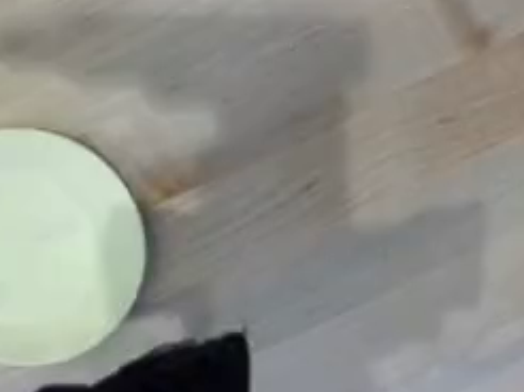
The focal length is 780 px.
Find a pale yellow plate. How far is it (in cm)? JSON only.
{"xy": [24, 250], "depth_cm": 37.7}
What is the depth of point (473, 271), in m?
0.41
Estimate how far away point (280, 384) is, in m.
0.41
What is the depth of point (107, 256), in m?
0.38
